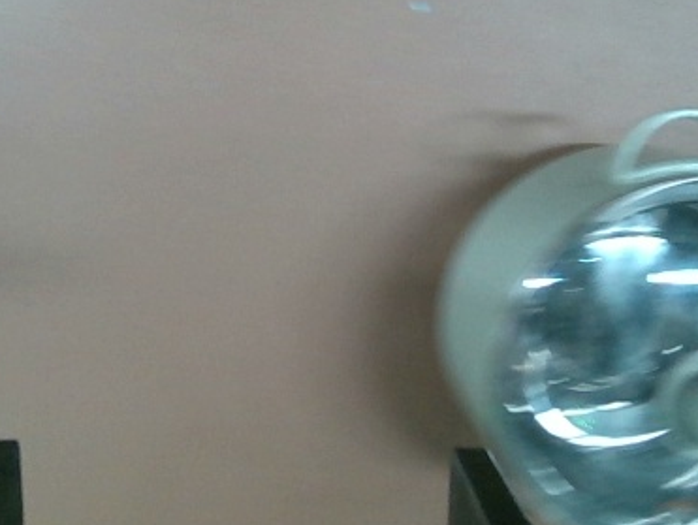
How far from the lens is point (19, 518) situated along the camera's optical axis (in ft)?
0.51

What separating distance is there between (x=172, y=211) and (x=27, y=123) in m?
0.12

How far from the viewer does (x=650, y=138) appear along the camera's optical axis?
21.49 inches

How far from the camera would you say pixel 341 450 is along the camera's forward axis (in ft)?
1.94

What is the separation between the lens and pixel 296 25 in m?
0.50

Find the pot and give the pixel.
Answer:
[670, 362]

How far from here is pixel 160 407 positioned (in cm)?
56.8

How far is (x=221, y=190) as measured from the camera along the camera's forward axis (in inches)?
20.75

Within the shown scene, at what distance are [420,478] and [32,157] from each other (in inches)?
15.37

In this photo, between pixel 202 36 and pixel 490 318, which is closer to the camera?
pixel 490 318

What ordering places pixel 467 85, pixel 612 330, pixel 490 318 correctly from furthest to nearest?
1. pixel 467 85
2. pixel 612 330
3. pixel 490 318

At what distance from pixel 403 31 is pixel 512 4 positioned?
7.9cm

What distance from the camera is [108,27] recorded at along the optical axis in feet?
1.60

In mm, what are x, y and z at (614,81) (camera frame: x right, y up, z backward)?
(190, 130, -533)

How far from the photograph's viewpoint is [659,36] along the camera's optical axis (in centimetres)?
52.8

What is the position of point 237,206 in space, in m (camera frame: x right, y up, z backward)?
(-0.082, 0.042, -0.531)

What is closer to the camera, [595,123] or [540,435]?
[540,435]

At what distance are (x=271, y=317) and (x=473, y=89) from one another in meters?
0.22
